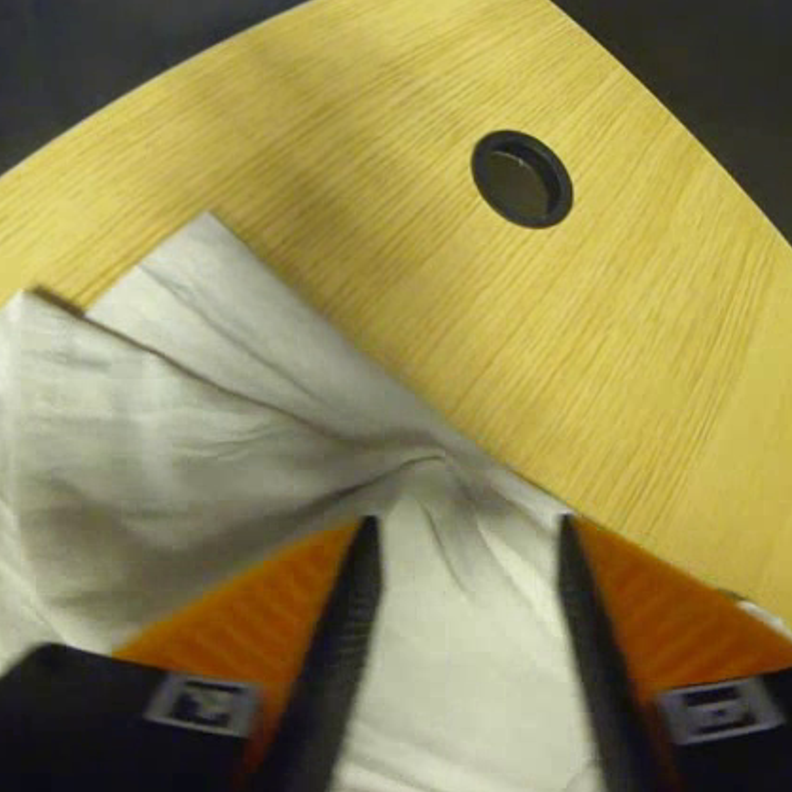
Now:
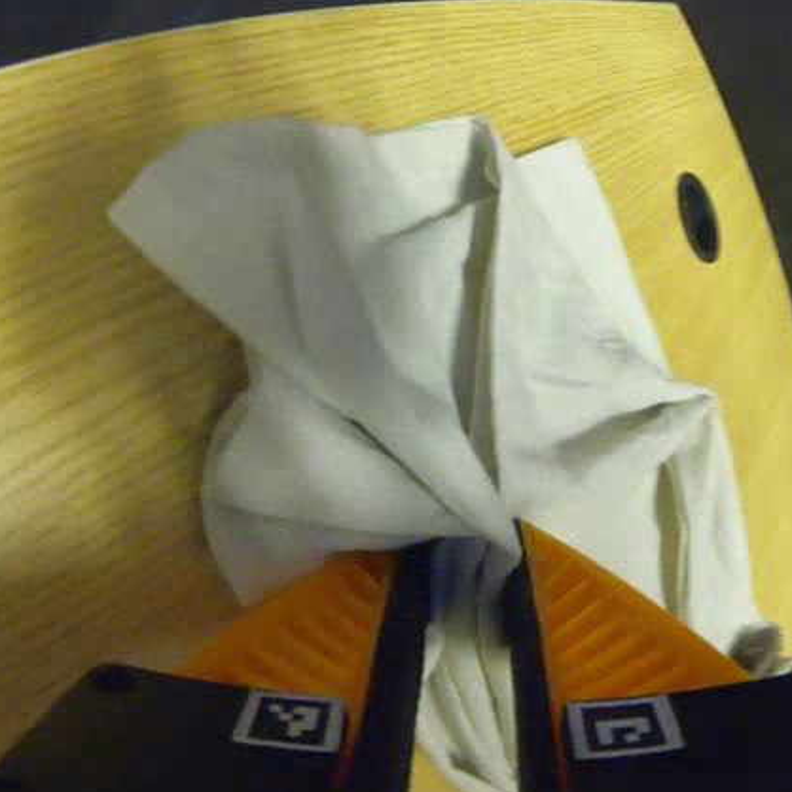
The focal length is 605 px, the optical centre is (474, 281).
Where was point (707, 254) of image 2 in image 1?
[548, 216]
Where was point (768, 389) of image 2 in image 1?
[737, 334]
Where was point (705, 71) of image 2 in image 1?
out of view
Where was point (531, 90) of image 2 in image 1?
[191, 160]
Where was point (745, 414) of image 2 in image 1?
[692, 382]
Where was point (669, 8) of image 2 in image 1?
out of view
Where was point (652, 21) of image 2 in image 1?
out of view
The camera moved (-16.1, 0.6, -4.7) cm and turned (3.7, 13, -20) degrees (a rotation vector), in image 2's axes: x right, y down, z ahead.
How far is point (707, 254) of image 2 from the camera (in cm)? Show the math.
Match in image 1: (548, 216)
Lens distortion: too large to triangulate
Estimated depth ≈ 35.0 cm
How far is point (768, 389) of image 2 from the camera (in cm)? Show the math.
Match in image 1: (737, 334)
Lens distortion: too large to triangulate
Estimated depth ≈ 39.8 cm
